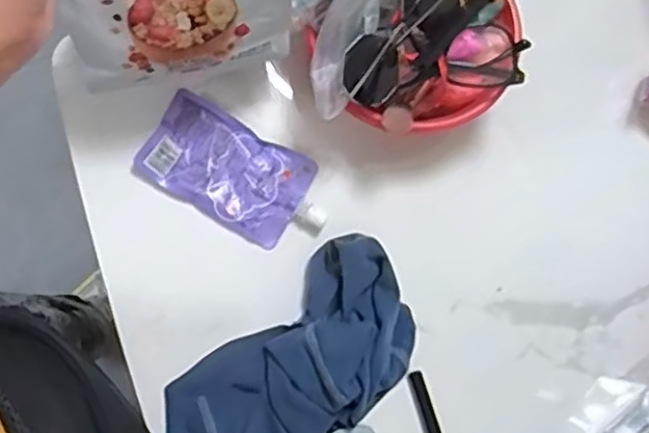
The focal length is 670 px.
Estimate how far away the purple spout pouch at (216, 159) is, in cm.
59.5
